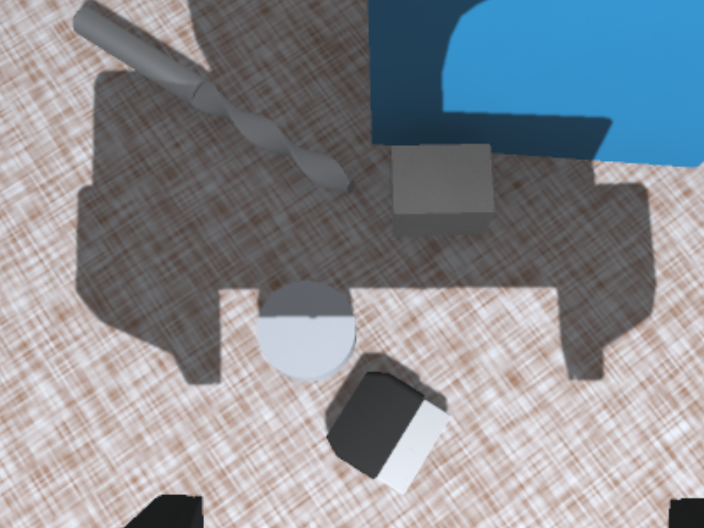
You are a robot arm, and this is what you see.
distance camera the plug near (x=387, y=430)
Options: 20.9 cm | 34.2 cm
20.9 cm
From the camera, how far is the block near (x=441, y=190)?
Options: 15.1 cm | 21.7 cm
21.7 cm
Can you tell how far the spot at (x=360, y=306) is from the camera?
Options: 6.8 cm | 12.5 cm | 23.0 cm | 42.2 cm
23.0 cm
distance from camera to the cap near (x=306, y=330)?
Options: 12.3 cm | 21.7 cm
21.7 cm
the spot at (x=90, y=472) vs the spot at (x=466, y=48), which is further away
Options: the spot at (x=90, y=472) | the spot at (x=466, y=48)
the spot at (x=90, y=472)
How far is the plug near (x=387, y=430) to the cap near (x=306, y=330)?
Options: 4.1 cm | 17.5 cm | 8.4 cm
4.1 cm
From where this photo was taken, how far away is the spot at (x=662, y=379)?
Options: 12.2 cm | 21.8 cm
21.8 cm
